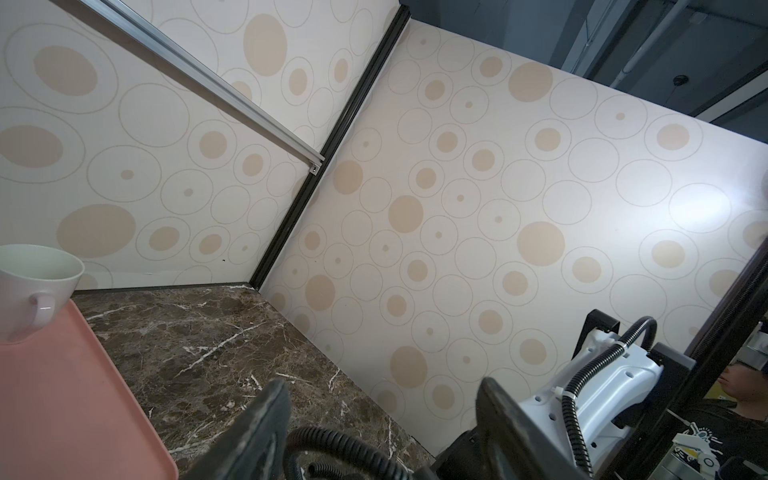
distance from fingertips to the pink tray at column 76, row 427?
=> 17.4 inches.
